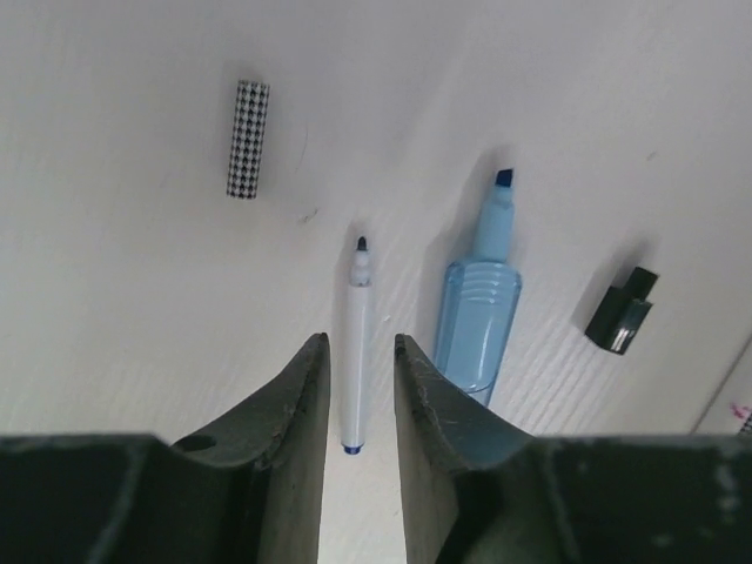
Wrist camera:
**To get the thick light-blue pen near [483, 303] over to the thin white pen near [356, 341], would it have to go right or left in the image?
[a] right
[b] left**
b

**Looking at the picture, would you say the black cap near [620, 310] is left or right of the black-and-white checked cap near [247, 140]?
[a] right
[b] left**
a

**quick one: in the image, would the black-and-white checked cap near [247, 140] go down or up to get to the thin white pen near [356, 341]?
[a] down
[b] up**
a

